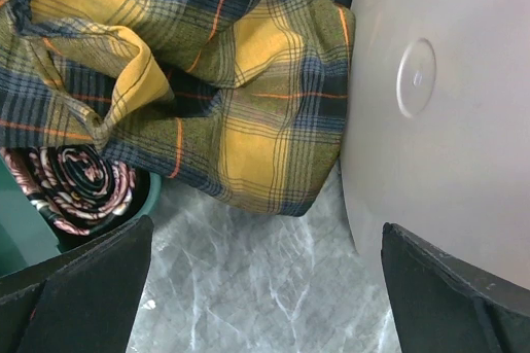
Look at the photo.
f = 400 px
| the yellow-and-black plaid cloth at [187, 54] sideways correction | 4.5 centimetres left |
| forward gripper travel left to the yellow-and-black plaid cloth | 10.7 centimetres |
| end effector approach offset of the patterned roll | 6.7 centimetres |
